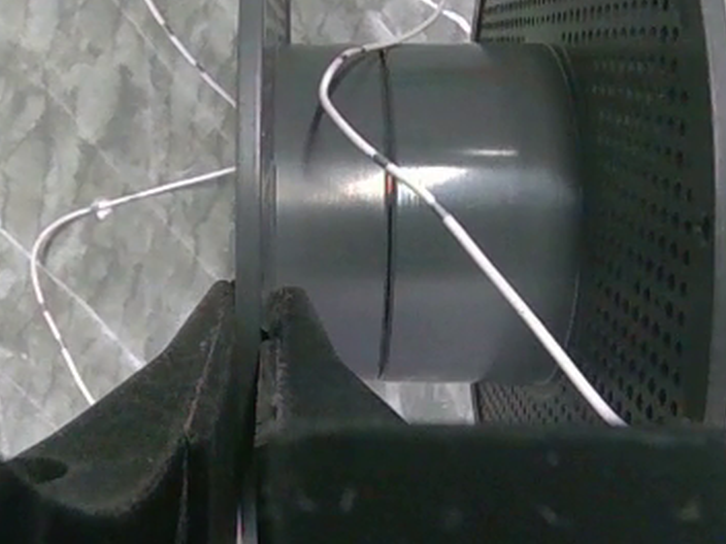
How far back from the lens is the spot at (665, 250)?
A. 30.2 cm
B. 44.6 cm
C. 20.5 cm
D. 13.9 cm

D

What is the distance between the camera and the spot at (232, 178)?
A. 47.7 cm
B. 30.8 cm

B

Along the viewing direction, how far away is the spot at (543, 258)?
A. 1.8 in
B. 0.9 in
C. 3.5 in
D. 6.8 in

D

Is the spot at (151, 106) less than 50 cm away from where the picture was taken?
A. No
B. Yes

B

